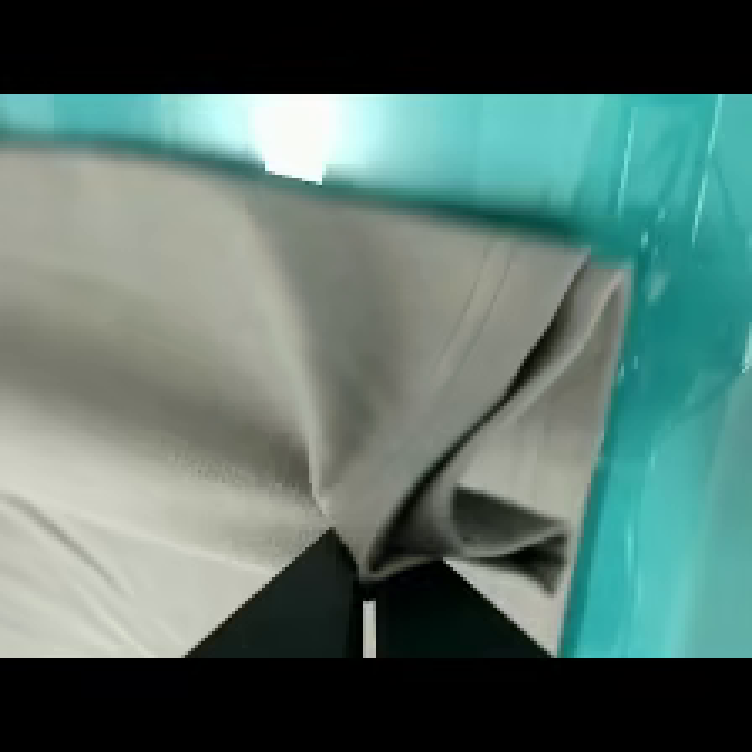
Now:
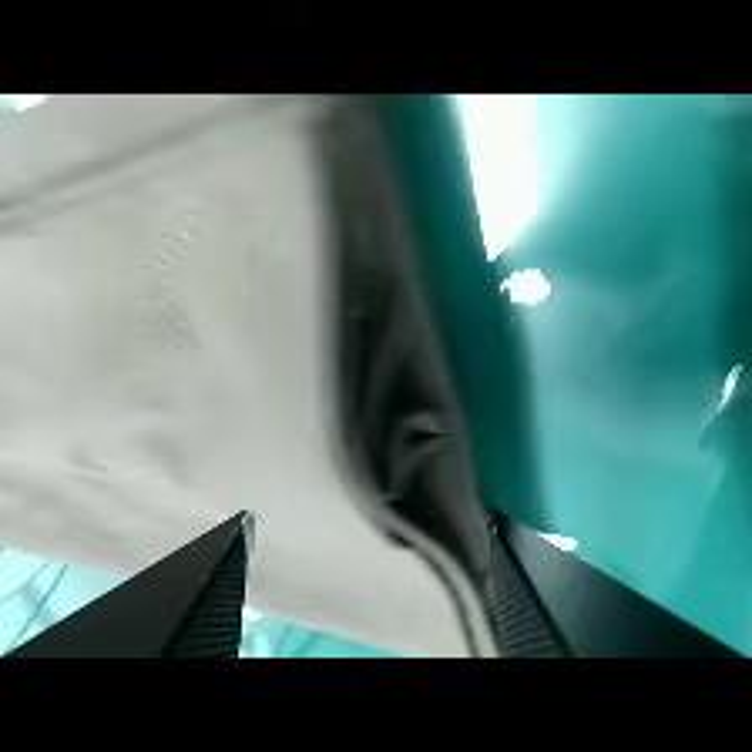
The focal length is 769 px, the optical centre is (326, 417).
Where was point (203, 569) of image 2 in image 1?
on the gripper
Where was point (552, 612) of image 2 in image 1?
on the gripper
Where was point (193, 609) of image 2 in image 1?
on the gripper
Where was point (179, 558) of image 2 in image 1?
on the gripper
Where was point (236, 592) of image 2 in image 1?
on the gripper
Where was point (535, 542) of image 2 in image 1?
on the gripper
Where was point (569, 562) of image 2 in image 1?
on the gripper
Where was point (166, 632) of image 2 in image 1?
on the gripper
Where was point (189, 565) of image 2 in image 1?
on the gripper
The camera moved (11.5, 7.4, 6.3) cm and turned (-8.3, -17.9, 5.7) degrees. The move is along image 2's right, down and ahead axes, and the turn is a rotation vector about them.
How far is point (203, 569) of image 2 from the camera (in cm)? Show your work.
Same point in image 1: it moves with the camera, so can't triangulate
Depth by eye ≈ 13.4 cm
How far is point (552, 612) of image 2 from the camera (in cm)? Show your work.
Same point in image 1: it moves with the camera, so can't triangulate
Depth by eye ≈ 13.5 cm
